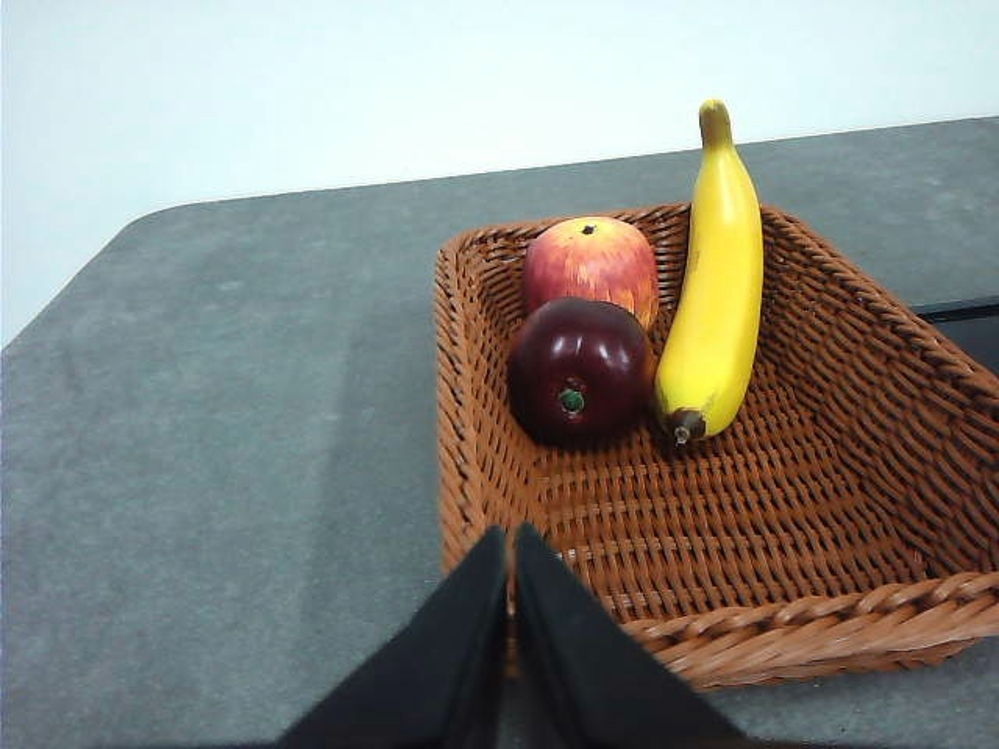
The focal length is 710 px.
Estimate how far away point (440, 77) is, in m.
0.65
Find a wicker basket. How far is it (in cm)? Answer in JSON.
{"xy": [820, 539], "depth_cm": 26.6}
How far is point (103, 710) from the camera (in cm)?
23.6
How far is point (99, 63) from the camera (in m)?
0.61
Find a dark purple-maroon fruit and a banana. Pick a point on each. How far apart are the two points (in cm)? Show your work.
Dark purple-maroon fruit: at (581, 365), depth ≈ 29.0 cm
Banana: at (706, 365), depth ≈ 29.6 cm
Offset across the image ≈ 5.3 cm
Depth offset = 29.6 - 29.0 = 0.6 cm
Straight-line distance = √(offset across the image² + depth offset²) = √(5.3² + 0.6²) = 5.3 cm
